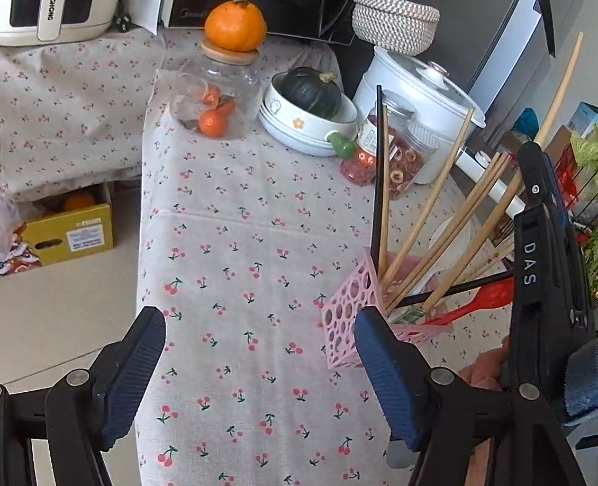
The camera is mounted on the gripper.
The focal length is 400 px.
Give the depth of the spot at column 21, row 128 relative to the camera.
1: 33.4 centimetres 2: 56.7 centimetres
1
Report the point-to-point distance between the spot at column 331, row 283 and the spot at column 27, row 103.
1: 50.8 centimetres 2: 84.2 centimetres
1
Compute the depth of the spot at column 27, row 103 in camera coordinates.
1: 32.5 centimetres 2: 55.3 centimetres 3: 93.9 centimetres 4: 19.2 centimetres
1
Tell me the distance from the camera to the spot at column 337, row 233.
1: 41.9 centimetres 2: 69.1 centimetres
1
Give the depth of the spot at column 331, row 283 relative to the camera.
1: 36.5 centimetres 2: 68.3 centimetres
1
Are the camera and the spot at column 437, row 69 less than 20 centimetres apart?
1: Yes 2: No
2
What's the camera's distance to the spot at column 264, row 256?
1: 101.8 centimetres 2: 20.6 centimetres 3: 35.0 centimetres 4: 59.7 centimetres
3
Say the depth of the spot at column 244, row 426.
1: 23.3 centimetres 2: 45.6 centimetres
1
